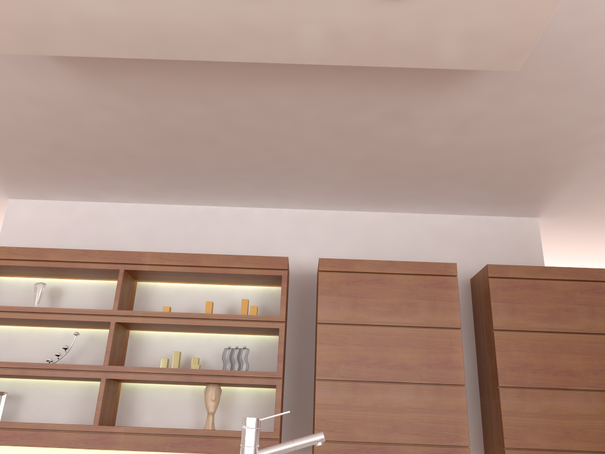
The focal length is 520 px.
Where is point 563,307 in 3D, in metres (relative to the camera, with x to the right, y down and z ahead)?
(1.66, 0.51, 3.32)

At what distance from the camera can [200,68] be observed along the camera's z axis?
2439 millimetres

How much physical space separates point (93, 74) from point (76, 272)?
5.01ft

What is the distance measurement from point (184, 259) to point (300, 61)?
172 cm

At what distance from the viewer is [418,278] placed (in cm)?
338

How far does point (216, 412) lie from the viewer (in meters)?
3.36

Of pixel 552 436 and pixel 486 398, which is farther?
pixel 486 398

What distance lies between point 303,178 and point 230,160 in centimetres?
51

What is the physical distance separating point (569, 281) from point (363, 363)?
57.0 inches

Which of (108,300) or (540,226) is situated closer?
(108,300)

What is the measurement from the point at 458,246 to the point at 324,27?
2.34 meters

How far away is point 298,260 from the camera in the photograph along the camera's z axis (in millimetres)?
3806

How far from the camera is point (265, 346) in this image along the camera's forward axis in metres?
3.51

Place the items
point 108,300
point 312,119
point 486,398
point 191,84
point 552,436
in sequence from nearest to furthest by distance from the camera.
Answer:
point 191,84
point 312,119
point 552,436
point 486,398
point 108,300

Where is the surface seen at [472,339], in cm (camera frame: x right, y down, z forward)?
(117, 77, 361)

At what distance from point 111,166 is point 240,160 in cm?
87

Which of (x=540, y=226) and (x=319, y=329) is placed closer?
(x=319, y=329)

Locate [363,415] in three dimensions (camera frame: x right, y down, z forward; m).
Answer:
(0.36, 1.11, 3.08)

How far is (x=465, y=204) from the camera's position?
3756 millimetres

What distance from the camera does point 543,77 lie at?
2.41 metres

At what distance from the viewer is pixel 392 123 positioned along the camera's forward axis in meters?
2.82

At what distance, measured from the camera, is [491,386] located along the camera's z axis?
3.26 meters

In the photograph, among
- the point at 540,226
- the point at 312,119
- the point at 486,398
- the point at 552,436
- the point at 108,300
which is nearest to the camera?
the point at 312,119
